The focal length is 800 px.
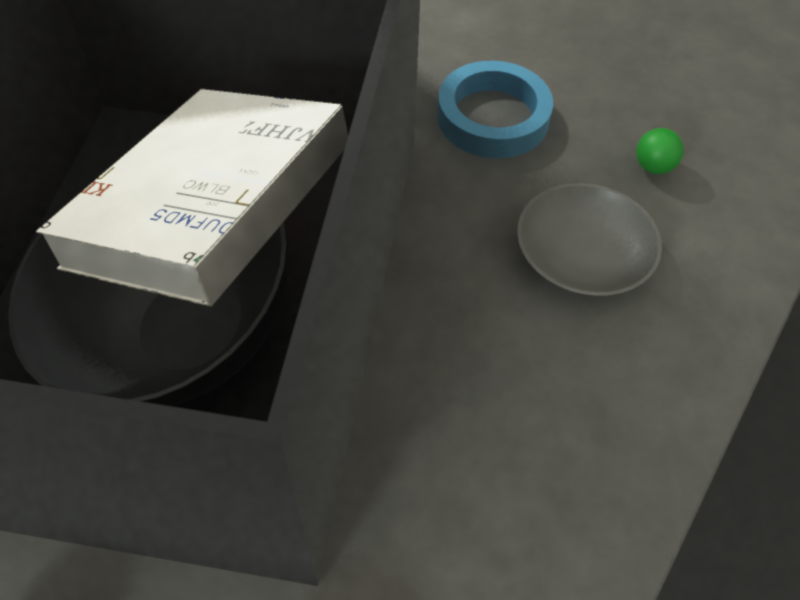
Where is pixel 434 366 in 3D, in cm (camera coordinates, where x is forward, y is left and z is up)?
(59.7, -2.6, -5.0)

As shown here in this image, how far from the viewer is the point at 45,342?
0.553 m

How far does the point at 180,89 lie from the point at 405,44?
0.838 feet

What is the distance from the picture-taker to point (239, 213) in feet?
1.524

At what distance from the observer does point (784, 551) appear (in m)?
1.252

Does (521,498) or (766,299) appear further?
(766,299)

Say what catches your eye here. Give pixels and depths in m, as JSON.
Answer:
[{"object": "ball", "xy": [659, 151], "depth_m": 0.682}, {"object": "book", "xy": [198, 194], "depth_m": 0.485}]

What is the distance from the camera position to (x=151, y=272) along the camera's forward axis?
460mm

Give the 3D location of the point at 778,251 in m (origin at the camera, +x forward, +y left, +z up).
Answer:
(0.665, -0.316, 0.040)

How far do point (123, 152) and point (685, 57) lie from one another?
0.554 meters

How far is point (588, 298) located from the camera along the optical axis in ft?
2.081

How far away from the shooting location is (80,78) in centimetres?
69.5

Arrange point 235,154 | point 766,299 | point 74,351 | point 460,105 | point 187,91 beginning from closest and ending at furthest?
1. point 235,154
2. point 74,351
3. point 766,299
4. point 187,91
5. point 460,105

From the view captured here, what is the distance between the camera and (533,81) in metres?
0.743

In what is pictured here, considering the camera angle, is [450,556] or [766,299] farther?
[766,299]

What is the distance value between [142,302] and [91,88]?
0.763 ft

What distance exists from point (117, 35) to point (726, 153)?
0.547 meters

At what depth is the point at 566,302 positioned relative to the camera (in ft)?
2.073
